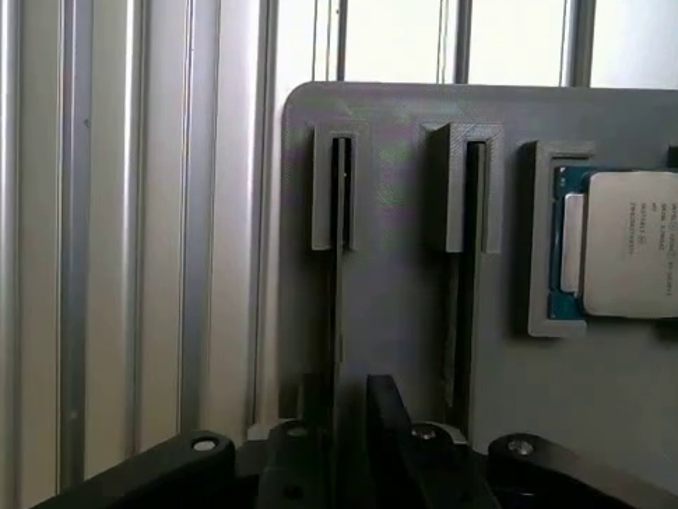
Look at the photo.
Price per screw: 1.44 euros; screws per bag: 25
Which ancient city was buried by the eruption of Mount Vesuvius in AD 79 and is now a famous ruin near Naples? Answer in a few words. Pompeii
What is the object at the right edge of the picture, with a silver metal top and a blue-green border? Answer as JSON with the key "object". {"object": "computer processor"}
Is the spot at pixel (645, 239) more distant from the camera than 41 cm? no
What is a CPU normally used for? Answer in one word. Computing
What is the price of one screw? 1.44 euros
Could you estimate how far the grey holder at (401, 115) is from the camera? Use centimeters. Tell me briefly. 17.0 cm or so.
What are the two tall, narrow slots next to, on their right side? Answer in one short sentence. The slots are next to a square chip with a metal lid, sitting in a grey holder.
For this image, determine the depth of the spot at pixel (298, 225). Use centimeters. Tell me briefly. Estimated at 17.4 cm.
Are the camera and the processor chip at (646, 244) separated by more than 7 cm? yes
